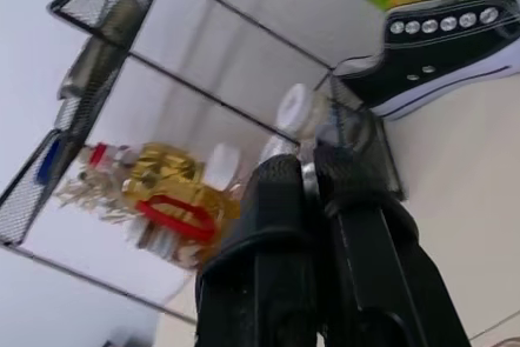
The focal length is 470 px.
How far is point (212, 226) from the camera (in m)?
0.55
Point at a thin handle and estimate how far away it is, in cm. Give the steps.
Position in the image: (200, 233)
Edge pixels: (136, 202), (215, 229)
Size in the image = √((215 - 136)² + (229 - 202)²) = 83 px
Real size ≈ 9.8 cm
Depth = focal length × real size / size in the image = 470 × 9.8 / 83 = 55.5 cm
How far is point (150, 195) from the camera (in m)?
0.55
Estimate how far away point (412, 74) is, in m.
0.44
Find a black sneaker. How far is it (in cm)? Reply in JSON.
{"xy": [492, 31], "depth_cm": 35.5}
